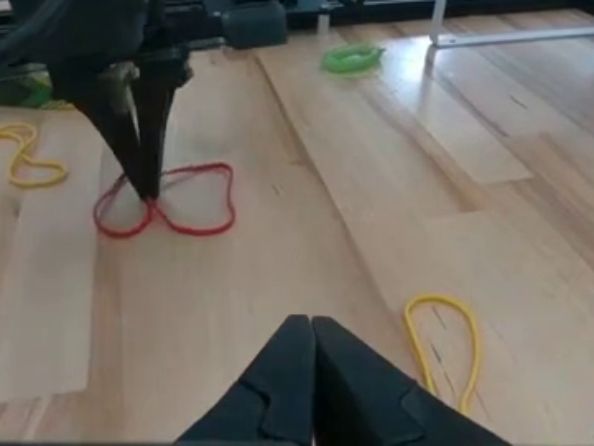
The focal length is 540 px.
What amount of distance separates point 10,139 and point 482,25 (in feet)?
1.574

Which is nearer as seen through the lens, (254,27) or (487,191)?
(254,27)

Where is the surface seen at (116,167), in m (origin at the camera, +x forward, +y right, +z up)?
(0.349, -0.120, 0.037)

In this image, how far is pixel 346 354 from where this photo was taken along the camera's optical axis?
84 mm

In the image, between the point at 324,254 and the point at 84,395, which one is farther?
the point at 324,254

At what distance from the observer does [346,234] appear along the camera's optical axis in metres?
0.298

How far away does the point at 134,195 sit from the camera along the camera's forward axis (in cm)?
32.4

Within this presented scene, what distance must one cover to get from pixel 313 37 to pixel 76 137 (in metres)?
0.276

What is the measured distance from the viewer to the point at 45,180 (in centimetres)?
33.4

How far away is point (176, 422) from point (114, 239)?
12.3 cm

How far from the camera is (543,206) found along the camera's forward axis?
32.5 centimetres

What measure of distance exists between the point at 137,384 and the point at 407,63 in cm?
39.3

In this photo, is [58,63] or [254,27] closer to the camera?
[58,63]

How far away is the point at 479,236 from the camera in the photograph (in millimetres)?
300

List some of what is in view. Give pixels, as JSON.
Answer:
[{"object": "yellow rubber band", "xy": [445, 341]}]

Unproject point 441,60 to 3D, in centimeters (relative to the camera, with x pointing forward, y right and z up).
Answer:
(50.5, 13.3, 15.0)

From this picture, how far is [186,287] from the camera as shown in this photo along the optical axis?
0.261 meters

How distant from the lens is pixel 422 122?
16.00 inches
